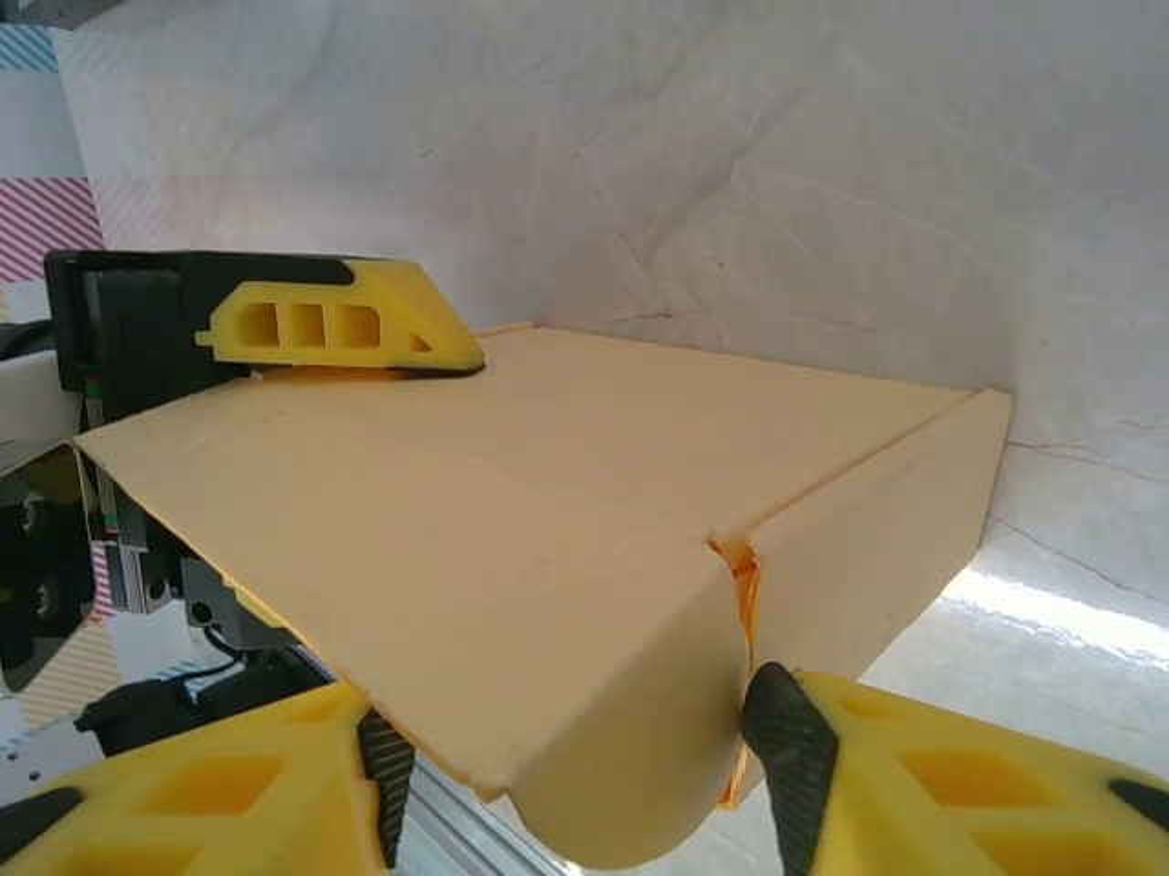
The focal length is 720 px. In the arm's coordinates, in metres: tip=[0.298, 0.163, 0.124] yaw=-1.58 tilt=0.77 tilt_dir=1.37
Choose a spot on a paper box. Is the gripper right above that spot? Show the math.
Paper box: pixel (541, 548)
Where the gripper would land: (916, 469)
Offset right in the picture ≈ -0.015 m
Offset up in the picture ≈ 0.016 m, ignoring height (the point only appears below the landing spot because of the viewpoint)
Picture right, in the arm's axes = (cos(yaw), sin(yaw)) = (cos(-1.58), sin(-1.58)) = (-0.009, -1.000)
Picture up, in the arm's axes = (-sin(yaw), cos(yaw)) = (1.000, -0.009)
Move = offset right * picture right + offset up * picture up = -0.015 * (-0.009, -1.000) + 0.016 * (1.000, -0.009) = (0.016, 0.015) m
Goal = tip + move = (0.298, 0.163) + (0.016, 0.015) = (0.314, 0.178) m
Length of the move = sqrt(0.016^2 + 0.015^2) = 0.022 m
Lined up (within 0.02 m)? 0.022 >= 0.02, so no
